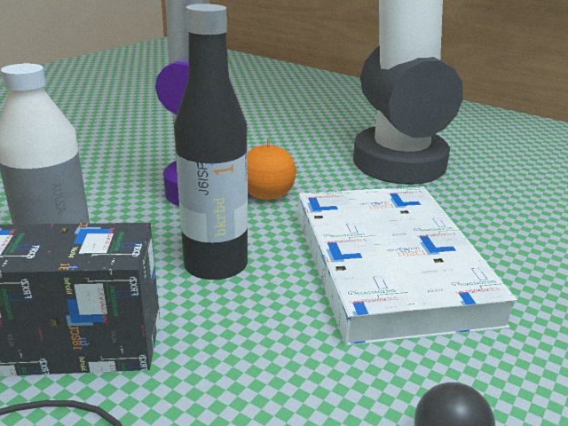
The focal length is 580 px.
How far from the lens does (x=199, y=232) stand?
510mm

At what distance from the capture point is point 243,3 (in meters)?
1.214

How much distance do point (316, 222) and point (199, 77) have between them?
187 millimetres

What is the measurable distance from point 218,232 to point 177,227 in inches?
4.59

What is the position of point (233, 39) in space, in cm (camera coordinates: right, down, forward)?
(-10.7, -37.4, 126.4)

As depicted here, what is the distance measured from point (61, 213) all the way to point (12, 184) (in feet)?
0.144

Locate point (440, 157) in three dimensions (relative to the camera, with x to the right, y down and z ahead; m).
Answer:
(0.194, -0.069, 0.712)

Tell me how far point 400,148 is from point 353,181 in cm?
7.1

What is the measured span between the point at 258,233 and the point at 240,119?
16.0 cm

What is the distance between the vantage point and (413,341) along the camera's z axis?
18.27 inches

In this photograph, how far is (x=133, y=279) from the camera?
39.2cm

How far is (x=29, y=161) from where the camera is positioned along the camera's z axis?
476 millimetres

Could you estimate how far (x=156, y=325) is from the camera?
46.6cm

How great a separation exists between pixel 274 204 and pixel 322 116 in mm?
307

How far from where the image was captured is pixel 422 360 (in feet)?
1.459

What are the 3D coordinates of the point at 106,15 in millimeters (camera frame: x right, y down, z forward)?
(-800, -889, 2677)

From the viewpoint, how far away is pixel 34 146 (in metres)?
0.472

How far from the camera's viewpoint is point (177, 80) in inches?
22.90
